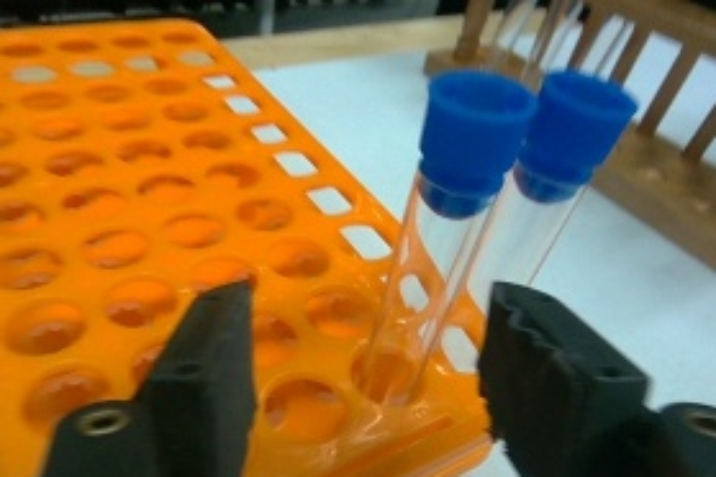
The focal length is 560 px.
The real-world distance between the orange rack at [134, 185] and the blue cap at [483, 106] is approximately 12.0 centimetres.
